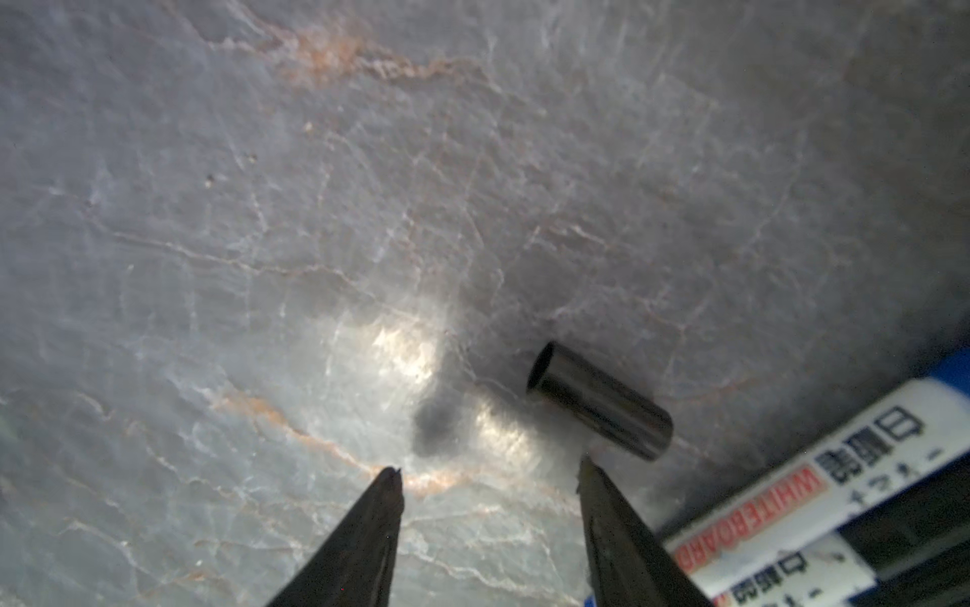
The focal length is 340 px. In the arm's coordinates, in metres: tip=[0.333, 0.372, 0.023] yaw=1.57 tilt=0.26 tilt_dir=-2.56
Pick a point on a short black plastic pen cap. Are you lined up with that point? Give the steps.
Short black plastic pen cap: at (600, 402)
Where the gripper would land: (490, 463)
Error right in the picture ≈ 0.029 m
Error up in the picture ≈ 0.027 m
Picture right, in the arm's axes = (cos(yaw), sin(yaw)) = (cos(1.57), sin(1.57)) = (0.001, 1.000)
Picture up, in the arm's axes = (-sin(yaw), cos(yaw)) = (-1.000, 0.001)
Move = error right * picture right + error up * picture up = 0.029 * (0.001, 1.000) + 0.027 * (-1.000, 0.001) = (-0.027, 0.029) m
Goal = tip + move = (0.333, 0.372) + (-0.027, 0.029) = (0.306, 0.401) m
Distance to move = sqrt((-0.027)^2 + 0.029^2) = 0.040 m
Lined up (within 0.02 m)? 0.040 >= 0.02, so no
